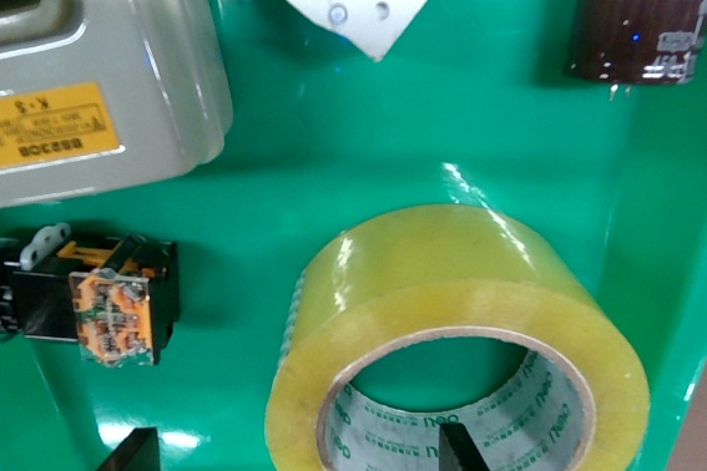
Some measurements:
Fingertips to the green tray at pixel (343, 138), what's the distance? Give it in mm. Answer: 100 millimeters.
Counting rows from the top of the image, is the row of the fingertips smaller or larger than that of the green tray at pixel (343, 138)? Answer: Larger.
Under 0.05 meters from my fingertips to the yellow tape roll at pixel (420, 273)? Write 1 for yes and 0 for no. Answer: 0
